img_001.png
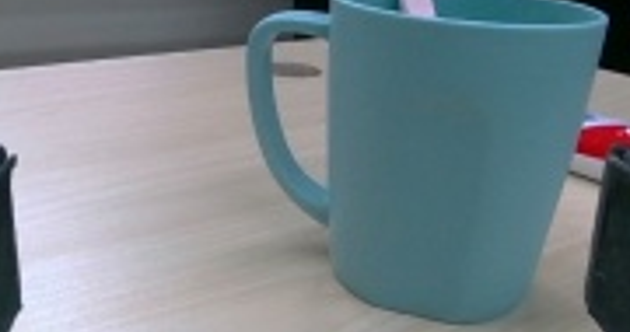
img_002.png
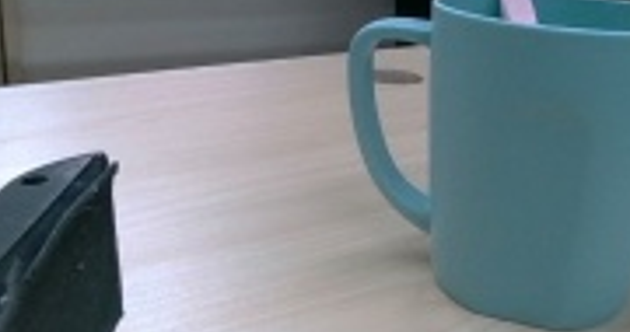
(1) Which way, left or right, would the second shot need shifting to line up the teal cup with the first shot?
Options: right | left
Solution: left
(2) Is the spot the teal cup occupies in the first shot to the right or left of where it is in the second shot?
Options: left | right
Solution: left
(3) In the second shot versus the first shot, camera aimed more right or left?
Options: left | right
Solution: left
